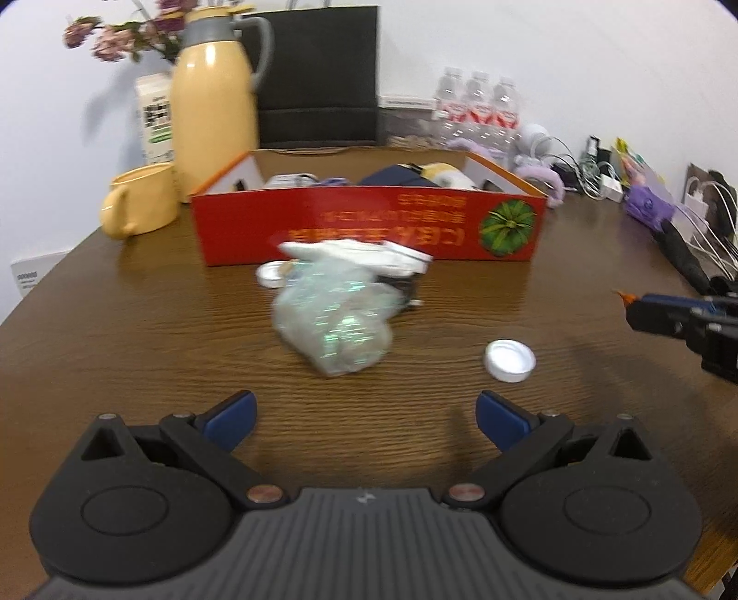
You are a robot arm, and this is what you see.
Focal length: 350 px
The iridescent bag located at column 334, row 323 lies at roughly 17 centimeters from the camera.
Comparing the point at column 208, row 348 and the red box located at column 369, row 226, the more distant object is the red box located at column 369, row 226.
In this image, the depth of the point at column 121, row 128 is roughly 57 centimeters.
The point at column 181, row 448 has a depth from the camera of 7 centimeters.
The camera is separated from the point at column 252, row 25 by 35 centimeters.
The point at column 92, row 180 lies at roughly 62 centimeters from the camera.
The distance between the lens and the point at column 224, row 427 is 11 centimeters.
